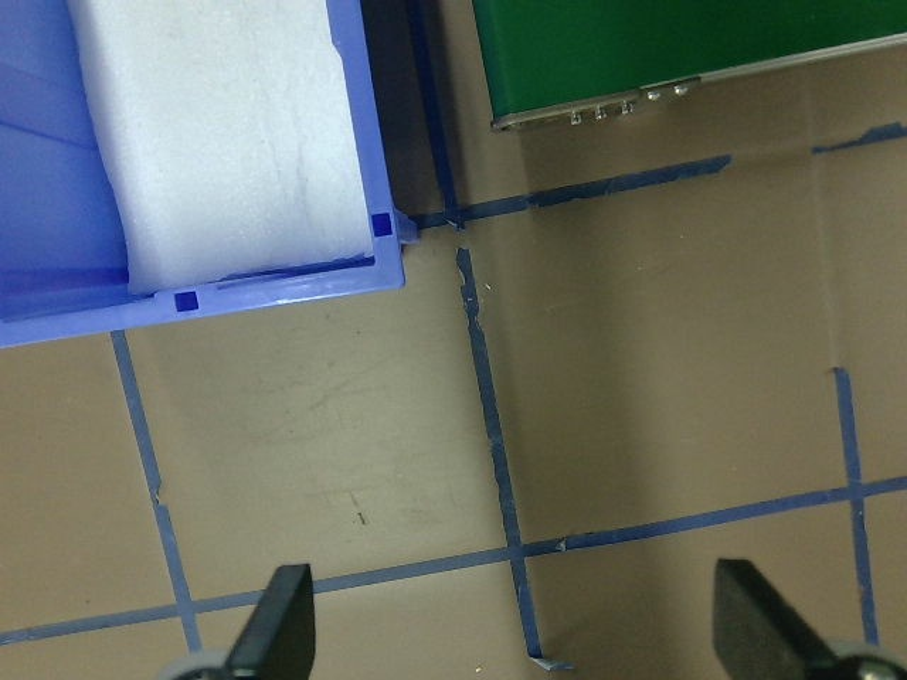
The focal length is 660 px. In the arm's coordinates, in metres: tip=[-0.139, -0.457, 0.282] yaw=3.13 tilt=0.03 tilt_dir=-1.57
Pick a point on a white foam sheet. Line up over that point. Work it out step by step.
White foam sheet: pixel (218, 102)
Going straight down, the gripper lands at: (479, 389)
Offset right in the image ≈ -0.155 m
Offset up in the image ≈ 0.184 m
Image right, in the arm's axes = (cos(yaw), sin(yaw)) = (cos(3.13), sin(3.13)) = (-1.000, 0.012)
Image up, in the arm's axes = (-sin(yaw), cos(yaw)) = (-0.012, -1.000)
Move = offset right × image right + offset up × image up = -0.155 × (-1.000, 0.012) + 0.184 × (-0.012, -1.000) = (0.153, -0.186) m
Goal = tip + move = (-0.139, -0.457) + (0.153, -0.186) = (0.014, -0.643) m
Distance to move = √(0.153² + (-0.186)²) = 0.241 m
Lined up before moving (within 0.02 m)? 0.241 ≥ 0.02, so no
